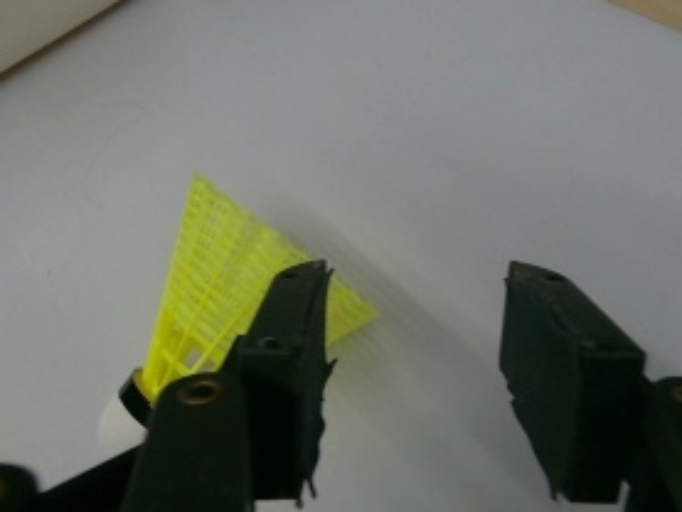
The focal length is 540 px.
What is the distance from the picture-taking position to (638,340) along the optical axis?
0.15m

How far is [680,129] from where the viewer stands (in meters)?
0.18

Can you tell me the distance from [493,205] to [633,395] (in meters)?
0.12

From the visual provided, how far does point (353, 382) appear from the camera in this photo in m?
0.16

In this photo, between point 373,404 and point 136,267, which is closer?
point 373,404

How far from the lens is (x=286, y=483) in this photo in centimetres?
7.5

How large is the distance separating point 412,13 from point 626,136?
0.369ft

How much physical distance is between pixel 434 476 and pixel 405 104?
0.14 m

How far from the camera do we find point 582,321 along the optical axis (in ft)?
0.25

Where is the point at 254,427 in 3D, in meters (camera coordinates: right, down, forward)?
(-0.012, 0.023, 0.073)

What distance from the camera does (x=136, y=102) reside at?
0.25 metres

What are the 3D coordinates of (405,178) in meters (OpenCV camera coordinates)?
(0.024, -0.029, 0.198)

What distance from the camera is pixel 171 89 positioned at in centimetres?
24.8

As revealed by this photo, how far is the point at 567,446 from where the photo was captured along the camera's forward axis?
0.242 feet

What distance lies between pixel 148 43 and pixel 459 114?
0.531 ft

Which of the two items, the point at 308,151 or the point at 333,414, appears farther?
the point at 308,151

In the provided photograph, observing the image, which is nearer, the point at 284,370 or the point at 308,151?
the point at 284,370
